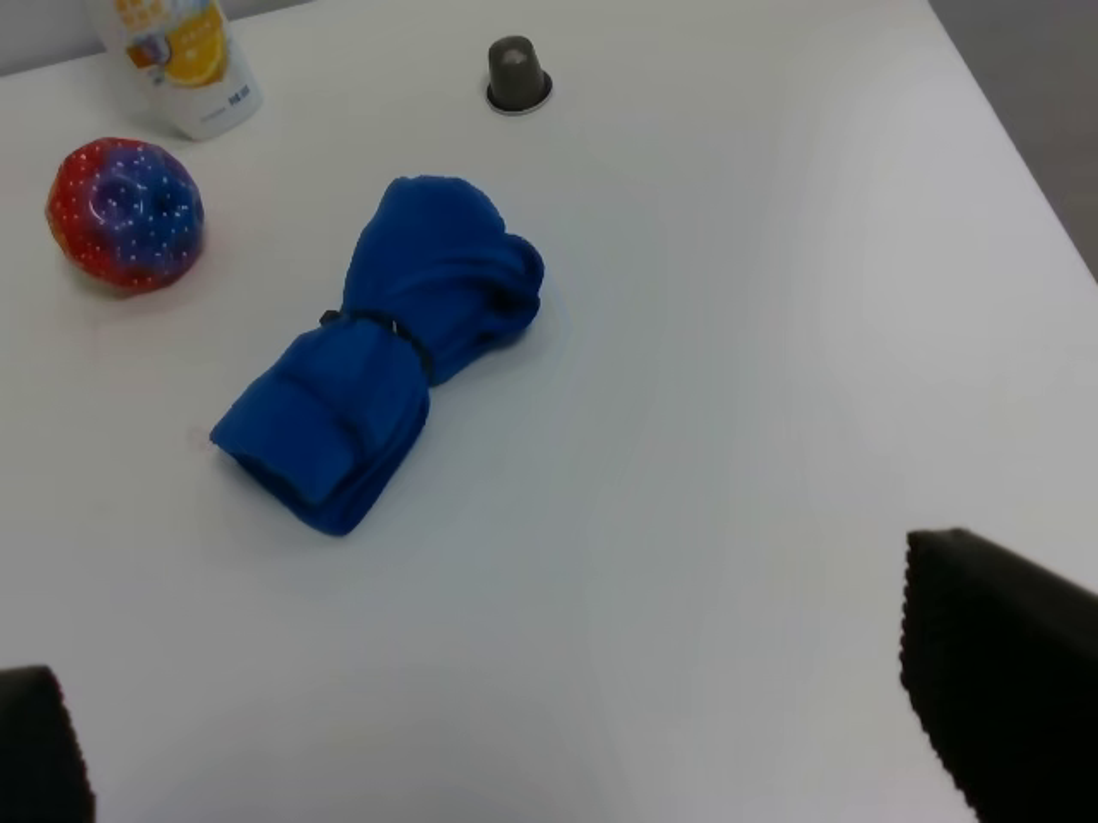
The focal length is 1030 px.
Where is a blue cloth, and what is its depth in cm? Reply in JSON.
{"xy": [321, 429], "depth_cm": 37.3}
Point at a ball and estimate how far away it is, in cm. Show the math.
Location: (124, 206)
Edges: (102, 282), (154, 146)
Size in the image = sqrt((154 - 102)**2 + (282 - 146)**2) = 146 px
Actual size ~ 6.5 cm
Distance = focal length * actual size / size in the image = 1030 * 6.5 / 146 = 45.9 cm
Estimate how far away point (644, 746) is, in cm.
34.8
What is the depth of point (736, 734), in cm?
34.7
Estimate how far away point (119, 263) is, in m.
0.457
